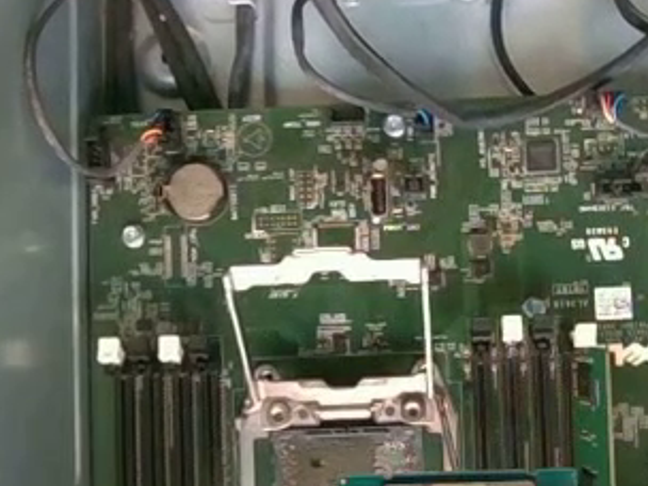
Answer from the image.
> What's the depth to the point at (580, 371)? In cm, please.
27.1 cm
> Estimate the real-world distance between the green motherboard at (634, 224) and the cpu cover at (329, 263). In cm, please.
10.8 cm
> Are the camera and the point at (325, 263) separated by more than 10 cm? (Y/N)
Y
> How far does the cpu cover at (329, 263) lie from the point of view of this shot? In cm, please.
29.8 cm
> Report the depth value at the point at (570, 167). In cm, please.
29.3 cm
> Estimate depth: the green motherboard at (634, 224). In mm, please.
288 mm
